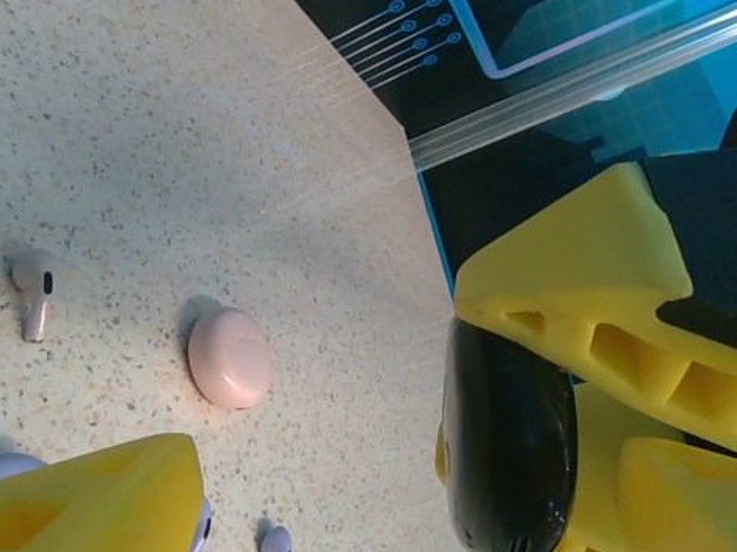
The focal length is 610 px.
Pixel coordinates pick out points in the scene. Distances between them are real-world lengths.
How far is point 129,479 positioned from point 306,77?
533 millimetres

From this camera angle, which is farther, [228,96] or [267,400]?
[228,96]

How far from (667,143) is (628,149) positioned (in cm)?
5.0

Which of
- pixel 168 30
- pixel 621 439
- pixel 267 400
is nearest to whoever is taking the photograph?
pixel 621 439

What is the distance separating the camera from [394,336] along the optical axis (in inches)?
21.51

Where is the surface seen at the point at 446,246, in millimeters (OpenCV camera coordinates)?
(115, -43, 892)

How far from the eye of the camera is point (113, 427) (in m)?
0.236

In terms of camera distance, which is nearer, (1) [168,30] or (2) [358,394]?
(1) [168,30]

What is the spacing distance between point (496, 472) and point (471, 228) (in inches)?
31.57

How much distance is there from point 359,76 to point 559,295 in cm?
70.7

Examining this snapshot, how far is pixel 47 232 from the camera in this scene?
238 millimetres

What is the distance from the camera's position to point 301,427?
357 mm

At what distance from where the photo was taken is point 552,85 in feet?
2.754

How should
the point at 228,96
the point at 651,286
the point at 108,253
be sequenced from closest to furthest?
the point at 651,286, the point at 108,253, the point at 228,96

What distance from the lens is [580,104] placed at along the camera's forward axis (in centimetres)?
83.8

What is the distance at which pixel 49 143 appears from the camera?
0.827 feet

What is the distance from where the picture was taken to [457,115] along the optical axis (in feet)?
2.881

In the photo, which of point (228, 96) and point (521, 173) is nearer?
point (228, 96)

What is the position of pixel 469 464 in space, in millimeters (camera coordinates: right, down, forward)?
(16, 30, 99)

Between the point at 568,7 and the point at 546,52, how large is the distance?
0.080 metres

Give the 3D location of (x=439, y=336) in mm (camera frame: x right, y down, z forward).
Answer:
(80, 66, 677)

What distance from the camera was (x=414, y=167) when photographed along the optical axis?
91.6cm

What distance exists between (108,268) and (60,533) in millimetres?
208
